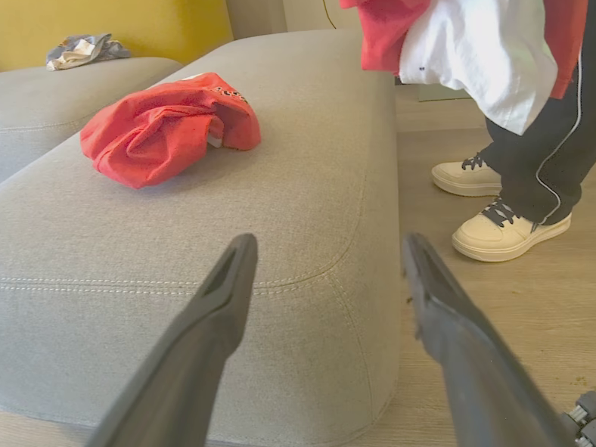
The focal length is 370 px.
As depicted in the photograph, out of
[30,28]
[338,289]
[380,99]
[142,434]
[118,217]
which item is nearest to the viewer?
[142,434]

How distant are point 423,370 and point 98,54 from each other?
1.126 m

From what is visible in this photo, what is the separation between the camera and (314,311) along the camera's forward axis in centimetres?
32.5

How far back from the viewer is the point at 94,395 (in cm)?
43.4

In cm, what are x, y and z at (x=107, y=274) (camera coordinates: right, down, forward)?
(-17.1, 4.6, 35.9)

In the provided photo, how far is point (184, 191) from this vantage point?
406mm

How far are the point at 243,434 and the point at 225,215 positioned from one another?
24.3cm

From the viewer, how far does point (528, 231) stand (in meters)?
0.732

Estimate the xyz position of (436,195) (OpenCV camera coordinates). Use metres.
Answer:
(0.375, -0.076, 0.979)

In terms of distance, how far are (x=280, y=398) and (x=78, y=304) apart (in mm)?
205

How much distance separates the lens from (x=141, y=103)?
0.401 metres

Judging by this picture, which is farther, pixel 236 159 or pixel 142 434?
pixel 236 159

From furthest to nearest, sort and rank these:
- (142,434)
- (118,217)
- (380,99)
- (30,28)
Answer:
1. (30,28)
2. (380,99)
3. (118,217)
4. (142,434)

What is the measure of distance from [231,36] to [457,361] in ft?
4.831

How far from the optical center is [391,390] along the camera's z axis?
435 millimetres

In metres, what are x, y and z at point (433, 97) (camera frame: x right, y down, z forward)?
(0.567, -0.533, 1.487)

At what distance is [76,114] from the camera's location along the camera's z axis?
0.806 m

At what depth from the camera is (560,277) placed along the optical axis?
0.690 meters

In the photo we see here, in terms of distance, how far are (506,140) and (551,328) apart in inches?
14.30

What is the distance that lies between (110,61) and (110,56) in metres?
0.034

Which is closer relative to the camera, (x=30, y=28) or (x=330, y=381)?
(x=330, y=381)

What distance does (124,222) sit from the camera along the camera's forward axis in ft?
1.276

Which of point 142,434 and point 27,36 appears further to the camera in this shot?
point 27,36
